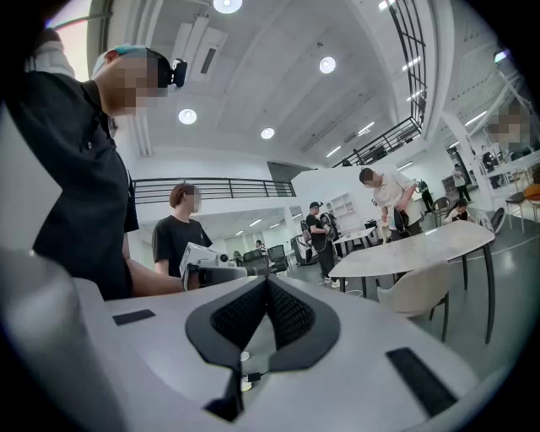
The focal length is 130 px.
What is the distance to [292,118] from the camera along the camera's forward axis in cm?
507.3

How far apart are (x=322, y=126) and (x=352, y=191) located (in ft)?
14.332

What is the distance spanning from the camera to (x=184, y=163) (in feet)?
12.445

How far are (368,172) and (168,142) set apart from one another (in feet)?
18.917

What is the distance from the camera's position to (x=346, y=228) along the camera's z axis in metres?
4.092

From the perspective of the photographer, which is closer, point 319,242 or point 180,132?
point 319,242

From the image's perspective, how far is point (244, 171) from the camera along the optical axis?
5.090 metres

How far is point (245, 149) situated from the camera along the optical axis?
5332 millimetres

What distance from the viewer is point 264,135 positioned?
4503 mm

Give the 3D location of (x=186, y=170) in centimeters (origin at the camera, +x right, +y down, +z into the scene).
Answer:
(-278.8, -146.3, 377.0)

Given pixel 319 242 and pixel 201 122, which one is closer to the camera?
pixel 319 242

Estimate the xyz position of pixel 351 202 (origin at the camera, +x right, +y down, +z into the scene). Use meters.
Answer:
(2.824, -0.410, 3.942)

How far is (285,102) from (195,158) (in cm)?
418.1

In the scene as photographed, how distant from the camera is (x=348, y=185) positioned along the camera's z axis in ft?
13.218

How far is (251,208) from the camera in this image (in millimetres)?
4361

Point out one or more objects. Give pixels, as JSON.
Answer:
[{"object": "table", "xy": [413, 249]}]

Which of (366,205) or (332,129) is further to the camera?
(332,129)

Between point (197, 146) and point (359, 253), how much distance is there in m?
5.638
